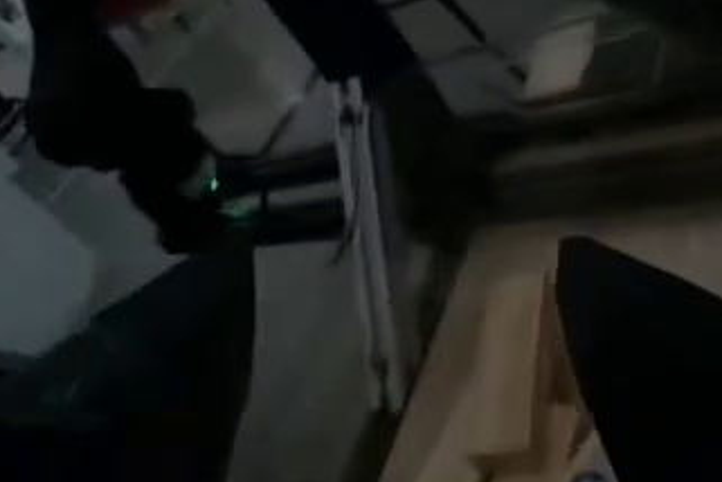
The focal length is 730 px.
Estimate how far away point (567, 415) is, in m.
0.254
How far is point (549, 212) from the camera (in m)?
0.362
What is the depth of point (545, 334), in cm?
27.9
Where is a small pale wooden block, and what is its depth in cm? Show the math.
Position in the image: (513, 350)
Endpoints: (478, 367), (552, 373)
Span in the image = sqrt((552 - 478)^2 + (373 - 367)^2) = 74 px
True span ≈ 2.7 cm
Distance = focal length * true span / span in the image = 730 * 2.7 / 74 = 26.6 cm
